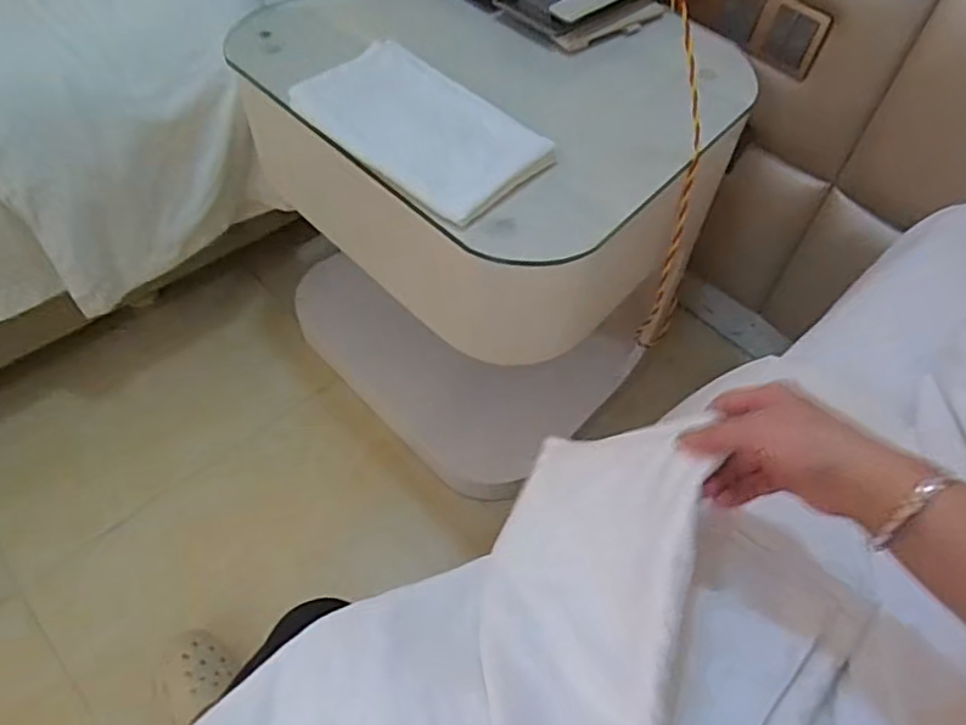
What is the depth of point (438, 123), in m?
0.78
